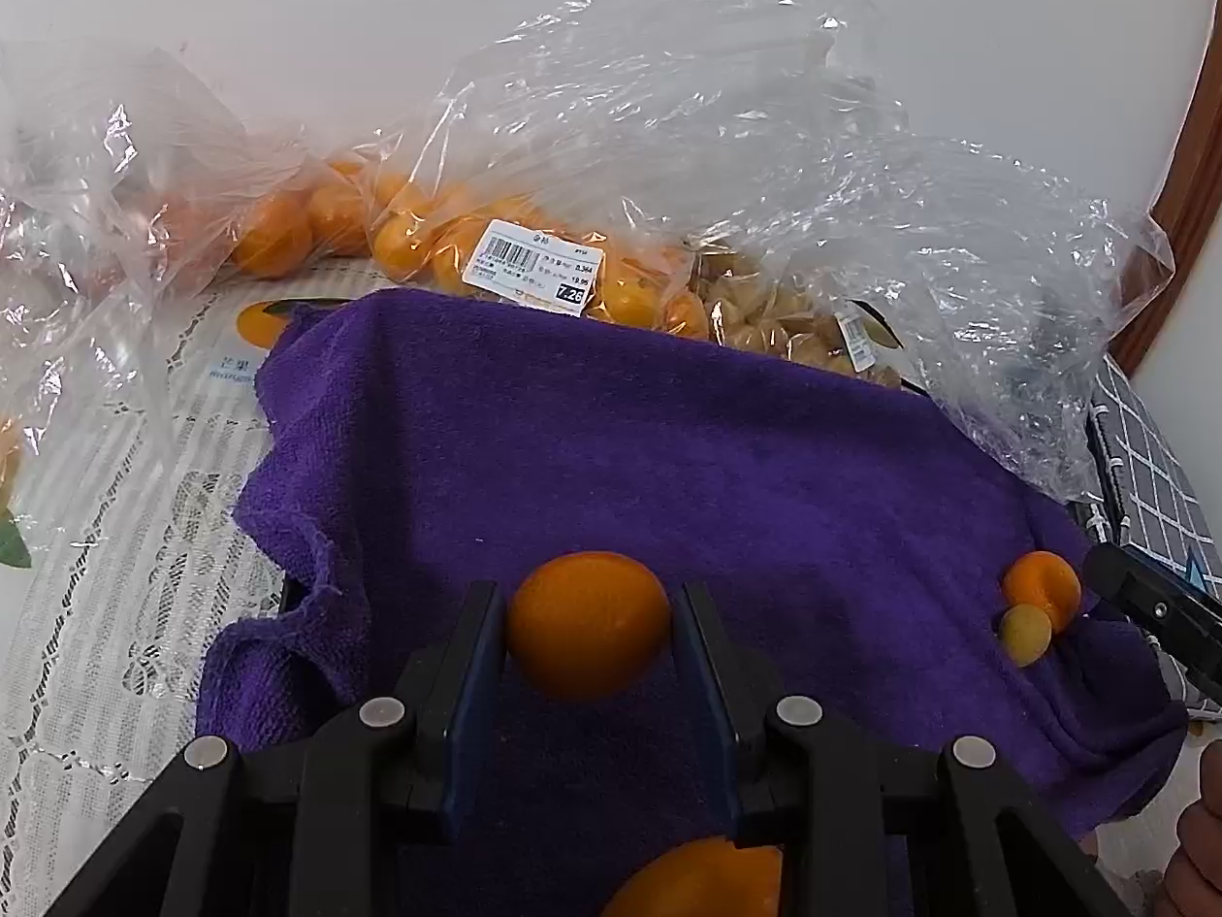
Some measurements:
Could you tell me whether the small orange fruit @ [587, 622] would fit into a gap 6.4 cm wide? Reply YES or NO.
YES.

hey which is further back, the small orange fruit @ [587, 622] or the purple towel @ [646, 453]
The purple towel.

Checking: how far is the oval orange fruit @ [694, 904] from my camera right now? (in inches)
3.4 in.

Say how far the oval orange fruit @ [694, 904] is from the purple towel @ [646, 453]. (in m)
0.156 m.

